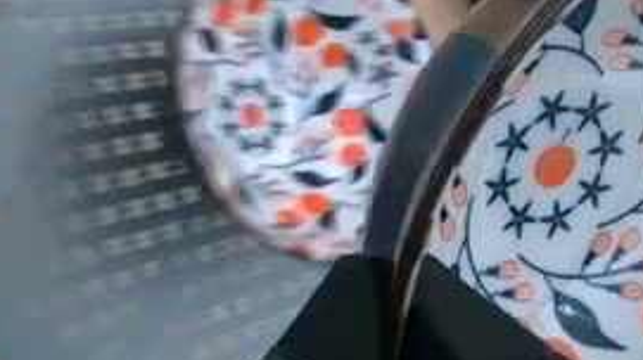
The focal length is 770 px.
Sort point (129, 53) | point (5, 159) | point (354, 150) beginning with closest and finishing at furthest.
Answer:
point (5, 159)
point (129, 53)
point (354, 150)

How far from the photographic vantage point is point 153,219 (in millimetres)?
276

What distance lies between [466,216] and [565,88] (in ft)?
0.103

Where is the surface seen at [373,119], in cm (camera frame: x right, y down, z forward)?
(2.2, -2.5, 31.6)

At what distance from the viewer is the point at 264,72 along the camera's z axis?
1.005ft

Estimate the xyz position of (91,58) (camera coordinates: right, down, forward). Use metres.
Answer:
(-0.081, -0.043, 0.271)

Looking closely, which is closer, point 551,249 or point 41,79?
point 551,249

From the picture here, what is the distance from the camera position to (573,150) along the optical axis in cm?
15.2

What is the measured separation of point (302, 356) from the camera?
0.074 metres

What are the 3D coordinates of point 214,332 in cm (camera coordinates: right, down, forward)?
(-3.9, 5.7, 28.6)

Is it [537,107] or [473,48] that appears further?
[537,107]

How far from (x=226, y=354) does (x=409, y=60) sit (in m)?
0.134

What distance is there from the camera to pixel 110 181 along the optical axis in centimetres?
26.9

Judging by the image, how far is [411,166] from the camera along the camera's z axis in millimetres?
96

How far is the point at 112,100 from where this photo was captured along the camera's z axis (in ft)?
0.901

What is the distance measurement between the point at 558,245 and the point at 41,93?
7.05 inches

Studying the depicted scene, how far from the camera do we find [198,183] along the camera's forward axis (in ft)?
0.953

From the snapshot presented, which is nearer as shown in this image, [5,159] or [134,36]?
[5,159]

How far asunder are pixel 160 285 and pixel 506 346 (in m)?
0.213

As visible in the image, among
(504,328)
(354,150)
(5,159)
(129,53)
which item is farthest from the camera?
(354,150)

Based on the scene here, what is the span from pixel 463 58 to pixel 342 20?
0.214m

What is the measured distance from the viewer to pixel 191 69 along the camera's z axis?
0.273 meters

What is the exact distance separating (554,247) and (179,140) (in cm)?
17.0
